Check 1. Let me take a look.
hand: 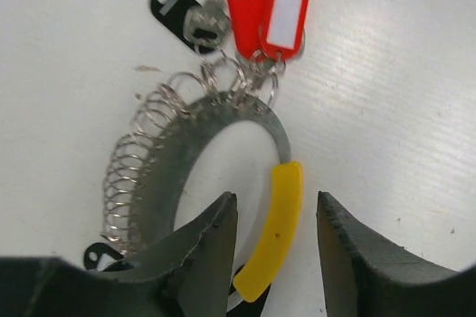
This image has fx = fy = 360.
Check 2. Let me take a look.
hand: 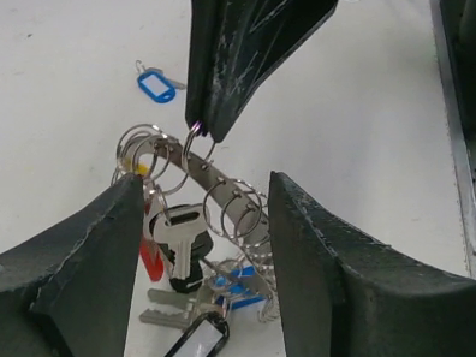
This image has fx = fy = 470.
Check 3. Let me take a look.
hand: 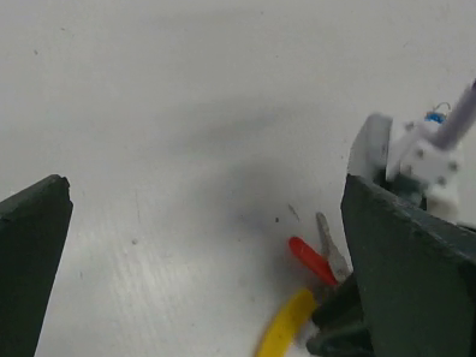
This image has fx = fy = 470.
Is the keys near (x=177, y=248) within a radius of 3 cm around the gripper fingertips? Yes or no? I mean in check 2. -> no
